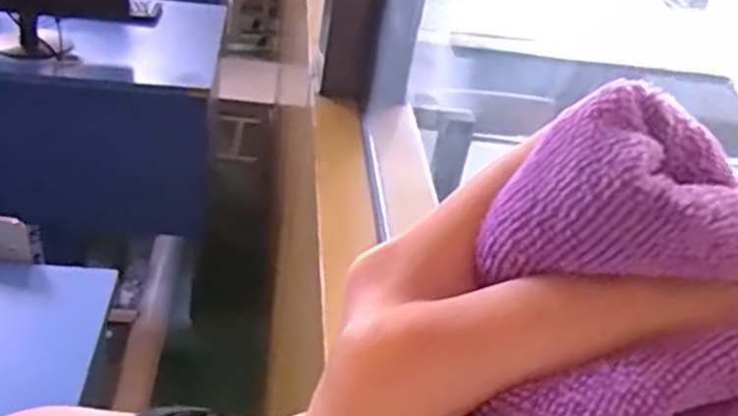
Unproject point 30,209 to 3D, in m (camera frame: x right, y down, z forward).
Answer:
(-0.883, 0.005, 1.866)

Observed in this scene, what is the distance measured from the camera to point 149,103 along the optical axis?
164.8 cm

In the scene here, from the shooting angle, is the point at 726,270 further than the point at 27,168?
No

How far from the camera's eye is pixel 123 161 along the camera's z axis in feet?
5.89

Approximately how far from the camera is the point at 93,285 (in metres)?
1.03

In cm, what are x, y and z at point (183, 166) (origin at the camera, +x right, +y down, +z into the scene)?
(-46.6, -10.3, 183.2)

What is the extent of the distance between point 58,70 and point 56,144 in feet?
0.68

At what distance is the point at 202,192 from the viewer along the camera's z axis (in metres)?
1.94

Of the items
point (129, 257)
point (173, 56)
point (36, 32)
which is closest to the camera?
point (36, 32)

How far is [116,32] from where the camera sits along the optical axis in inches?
69.61

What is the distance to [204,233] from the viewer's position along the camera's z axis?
6.607 ft

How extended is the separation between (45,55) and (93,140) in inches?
8.75

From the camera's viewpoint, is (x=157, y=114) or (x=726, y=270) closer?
(x=726, y=270)

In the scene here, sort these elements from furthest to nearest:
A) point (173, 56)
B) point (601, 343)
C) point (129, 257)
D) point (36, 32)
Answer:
point (129, 257)
point (173, 56)
point (36, 32)
point (601, 343)

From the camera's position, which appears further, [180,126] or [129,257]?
[129,257]

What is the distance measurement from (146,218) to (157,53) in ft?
1.47

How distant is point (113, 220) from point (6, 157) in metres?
0.34

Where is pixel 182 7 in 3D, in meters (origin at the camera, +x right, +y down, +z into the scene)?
(-0.502, -0.537, 1.970)

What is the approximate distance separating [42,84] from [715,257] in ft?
5.44

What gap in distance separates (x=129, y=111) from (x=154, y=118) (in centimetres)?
6.2

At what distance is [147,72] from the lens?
180.6 centimetres

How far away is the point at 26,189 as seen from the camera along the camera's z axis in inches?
71.61

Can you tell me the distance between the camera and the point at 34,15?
1680 mm
